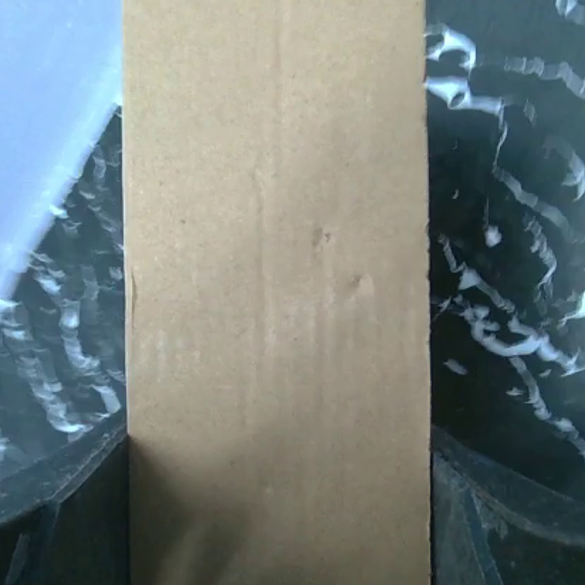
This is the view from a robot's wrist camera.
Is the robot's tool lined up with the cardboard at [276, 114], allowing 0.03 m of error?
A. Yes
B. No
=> B
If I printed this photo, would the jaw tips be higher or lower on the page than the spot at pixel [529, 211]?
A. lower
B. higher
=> A
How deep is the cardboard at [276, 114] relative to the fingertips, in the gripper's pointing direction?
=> 1.9 cm.
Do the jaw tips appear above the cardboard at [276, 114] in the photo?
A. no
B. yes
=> A
